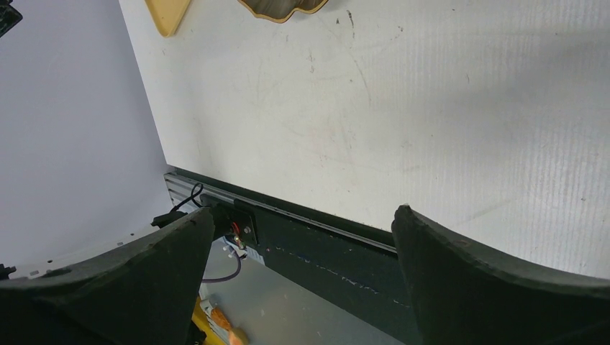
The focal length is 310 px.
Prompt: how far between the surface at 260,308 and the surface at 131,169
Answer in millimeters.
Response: ~476 mm

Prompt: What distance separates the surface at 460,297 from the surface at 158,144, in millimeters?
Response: ~868 mm

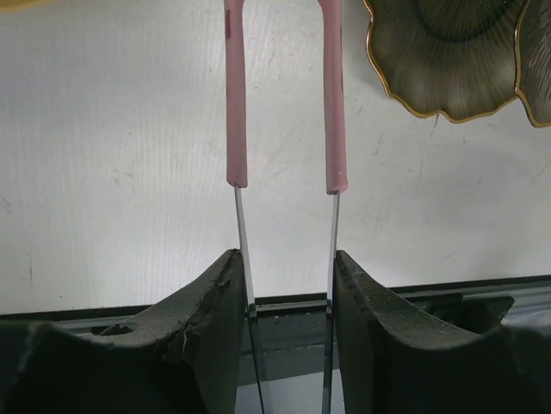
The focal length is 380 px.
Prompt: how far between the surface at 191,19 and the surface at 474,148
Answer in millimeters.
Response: ~335 mm

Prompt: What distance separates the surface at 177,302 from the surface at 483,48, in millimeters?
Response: ~371 mm

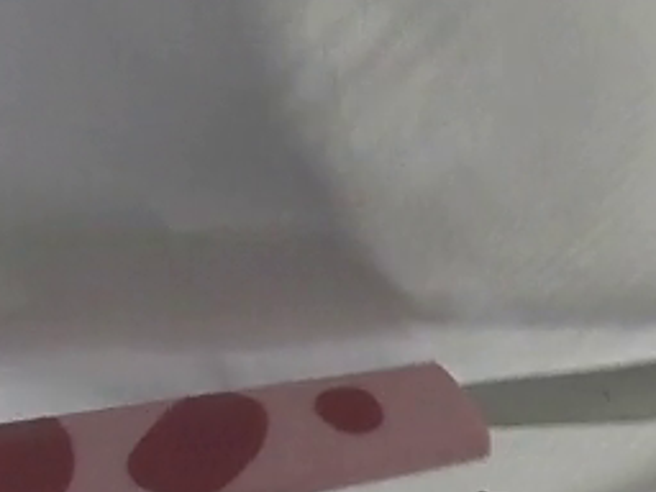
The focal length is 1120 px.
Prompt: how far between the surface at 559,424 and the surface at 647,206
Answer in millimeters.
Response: ~39 mm

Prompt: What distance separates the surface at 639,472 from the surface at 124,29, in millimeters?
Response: ~113 mm

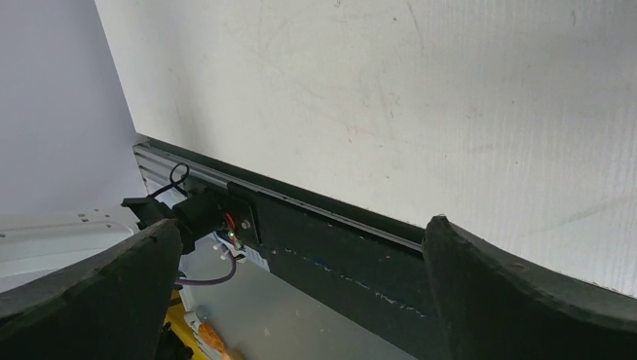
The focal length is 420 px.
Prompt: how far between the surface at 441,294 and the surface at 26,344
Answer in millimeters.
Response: ~110 mm

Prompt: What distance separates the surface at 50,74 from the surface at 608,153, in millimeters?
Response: ~795 mm

